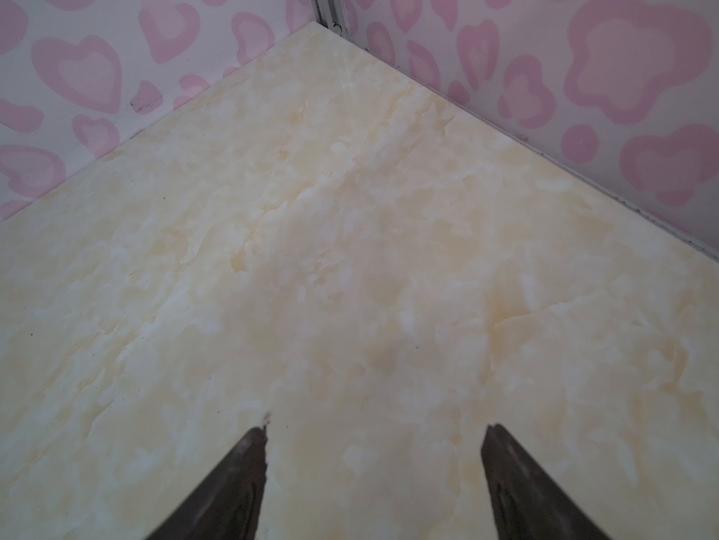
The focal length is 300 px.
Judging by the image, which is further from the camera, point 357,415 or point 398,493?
point 357,415

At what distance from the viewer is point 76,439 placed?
0.714 feet

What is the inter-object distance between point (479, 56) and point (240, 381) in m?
0.354

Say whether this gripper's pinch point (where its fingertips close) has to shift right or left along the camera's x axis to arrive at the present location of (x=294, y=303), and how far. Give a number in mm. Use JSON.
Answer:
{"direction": "left", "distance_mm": 52}

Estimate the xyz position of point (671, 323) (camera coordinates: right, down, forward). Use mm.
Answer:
(185, 30, 170)

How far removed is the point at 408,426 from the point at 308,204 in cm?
18.3

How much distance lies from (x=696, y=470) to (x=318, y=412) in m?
0.199

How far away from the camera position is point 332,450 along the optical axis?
180 millimetres

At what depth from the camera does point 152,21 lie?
1.141 ft

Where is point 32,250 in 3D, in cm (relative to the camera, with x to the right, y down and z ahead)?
(-32.5, -1.8, 31.5)

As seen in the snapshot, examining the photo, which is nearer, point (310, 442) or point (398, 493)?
point (398, 493)

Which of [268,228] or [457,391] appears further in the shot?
[268,228]

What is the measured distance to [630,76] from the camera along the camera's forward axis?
0.212 m

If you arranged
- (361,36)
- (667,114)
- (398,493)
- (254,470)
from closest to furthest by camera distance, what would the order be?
(254,470)
(398,493)
(667,114)
(361,36)

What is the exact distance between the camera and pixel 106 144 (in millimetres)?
390

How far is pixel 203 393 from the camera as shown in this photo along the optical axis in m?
0.213

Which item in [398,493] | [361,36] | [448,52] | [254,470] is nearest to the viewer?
[254,470]

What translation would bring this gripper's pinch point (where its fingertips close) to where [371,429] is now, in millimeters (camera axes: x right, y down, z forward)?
(5, 39, 87)

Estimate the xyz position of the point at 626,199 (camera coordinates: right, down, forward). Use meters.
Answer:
(0.242, -0.060, 0.262)

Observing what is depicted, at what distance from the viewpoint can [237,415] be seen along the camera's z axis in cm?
20.1

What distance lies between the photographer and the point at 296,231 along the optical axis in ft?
0.845

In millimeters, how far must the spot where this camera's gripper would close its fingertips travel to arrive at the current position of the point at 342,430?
99

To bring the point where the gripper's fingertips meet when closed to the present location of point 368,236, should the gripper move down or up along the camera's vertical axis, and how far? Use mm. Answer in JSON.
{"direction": "up", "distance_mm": 76}

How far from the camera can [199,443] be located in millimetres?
198

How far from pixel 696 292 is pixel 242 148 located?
381 mm

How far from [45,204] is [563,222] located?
0.509m

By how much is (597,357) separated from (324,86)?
342 millimetres
